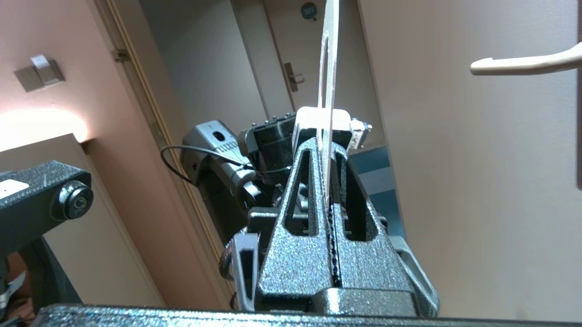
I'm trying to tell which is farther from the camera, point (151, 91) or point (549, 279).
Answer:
point (151, 91)
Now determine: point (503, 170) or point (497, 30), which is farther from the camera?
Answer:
point (503, 170)
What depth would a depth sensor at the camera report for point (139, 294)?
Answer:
approximately 140.7 centimetres
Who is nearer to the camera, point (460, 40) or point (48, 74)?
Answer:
point (460, 40)
